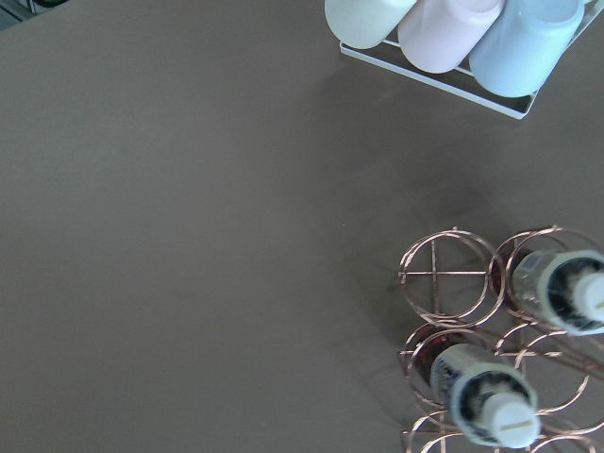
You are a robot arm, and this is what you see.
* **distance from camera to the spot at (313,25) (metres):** 0.55
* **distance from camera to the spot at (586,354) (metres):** 0.48
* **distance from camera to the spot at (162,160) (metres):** 0.56
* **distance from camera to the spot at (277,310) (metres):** 0.53
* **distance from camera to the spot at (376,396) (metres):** 0.50
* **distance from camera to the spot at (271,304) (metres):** 0.53
